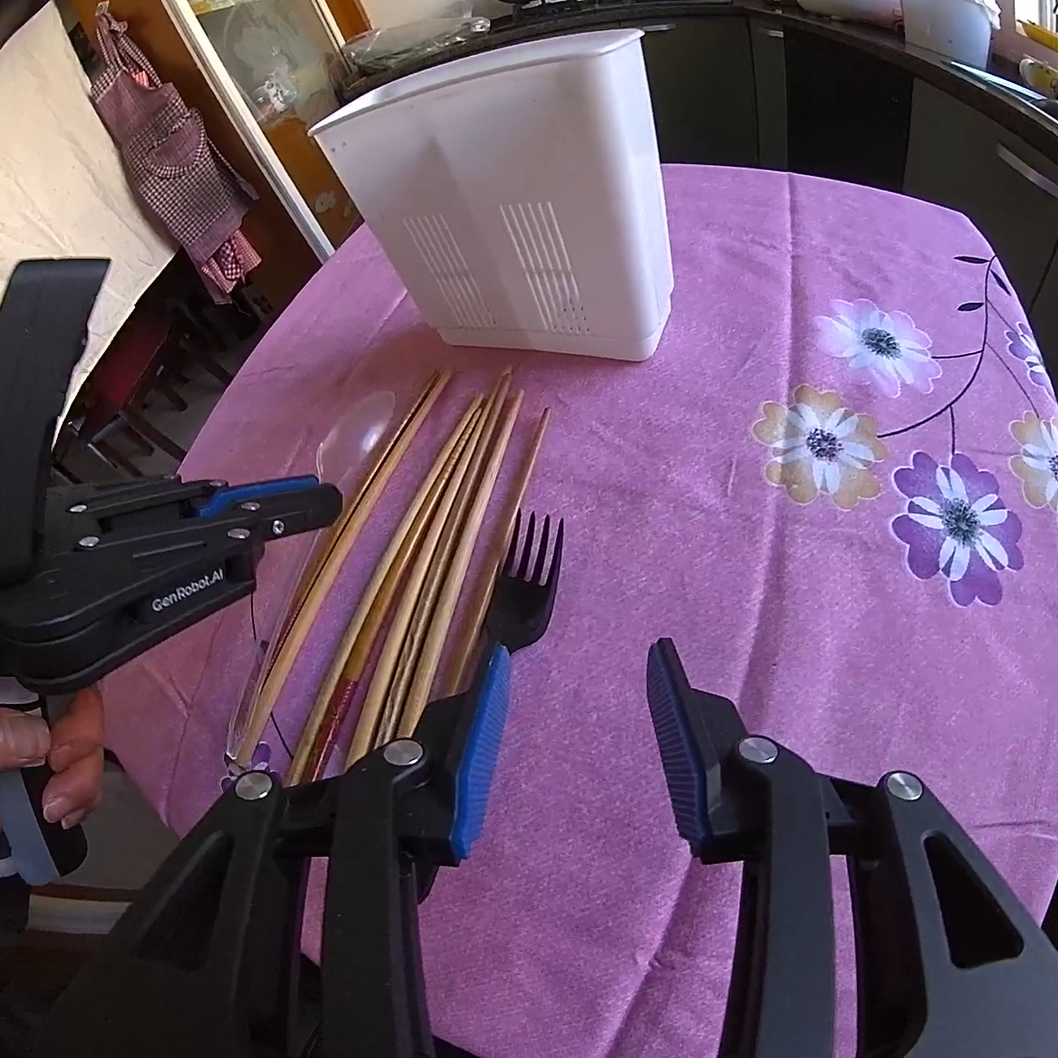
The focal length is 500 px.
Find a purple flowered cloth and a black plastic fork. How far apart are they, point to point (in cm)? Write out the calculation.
Purple flowered cloth: pixel (830, 490), depth ≈ 18.8 cm
Black plastic fork: pixel (518, 615), depth ≈ 19.3 cm
Offset across the image ≈ 13.8 cm
Depth offset = 19.3 − 18.8 = 0.5 cm
Total distance = √(offset across the image² + depth offset²) = √(13.8² + 0.5²) = 13.8 cm
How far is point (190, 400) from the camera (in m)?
1.749
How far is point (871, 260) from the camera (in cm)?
24.4
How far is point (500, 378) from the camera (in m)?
0.254
